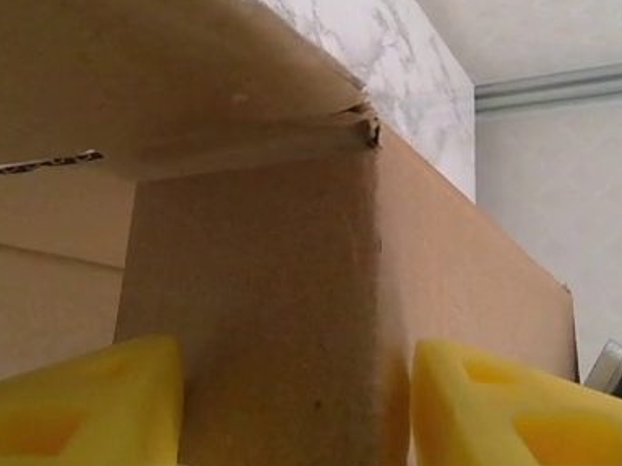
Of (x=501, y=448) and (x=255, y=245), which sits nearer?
(x=501, y=448)

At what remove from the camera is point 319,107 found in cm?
9.1

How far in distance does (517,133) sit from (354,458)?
32.49 inches

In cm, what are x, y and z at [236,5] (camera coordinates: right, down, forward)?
(-0.8, -2.4, 6.4)

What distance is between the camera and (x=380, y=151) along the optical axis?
0.100 m

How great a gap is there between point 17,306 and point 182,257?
130mm

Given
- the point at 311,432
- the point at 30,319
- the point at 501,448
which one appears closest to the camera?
the point at 501,448

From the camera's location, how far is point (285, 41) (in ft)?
0.240

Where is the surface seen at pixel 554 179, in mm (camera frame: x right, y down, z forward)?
(310, -69, 814)

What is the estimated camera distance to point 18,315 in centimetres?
21.7

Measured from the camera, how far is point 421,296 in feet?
0.367

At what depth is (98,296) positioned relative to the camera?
246 millimetres

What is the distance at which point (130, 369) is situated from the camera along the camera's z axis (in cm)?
8.0

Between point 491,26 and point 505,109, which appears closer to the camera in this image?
point 491,26

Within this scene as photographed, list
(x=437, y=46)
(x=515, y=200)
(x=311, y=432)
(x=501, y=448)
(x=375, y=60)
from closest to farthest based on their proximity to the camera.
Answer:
1. (x=501, y=448)
2. (x=311, y=432)
3. (x=375, y=60)
4. (x=437, y=46)
5. (x=515, y=200)

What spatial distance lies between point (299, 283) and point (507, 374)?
1.31 inches

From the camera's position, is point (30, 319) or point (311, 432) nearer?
point (311, 432)

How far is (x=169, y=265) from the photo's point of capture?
11.6 cm

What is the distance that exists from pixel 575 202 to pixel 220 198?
30.16 inches

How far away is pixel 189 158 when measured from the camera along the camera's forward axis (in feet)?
0.366

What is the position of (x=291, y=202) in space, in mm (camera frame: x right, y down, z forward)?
(-3, -5, 104)

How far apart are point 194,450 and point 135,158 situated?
51 millimetres

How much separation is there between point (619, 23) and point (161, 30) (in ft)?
2.448
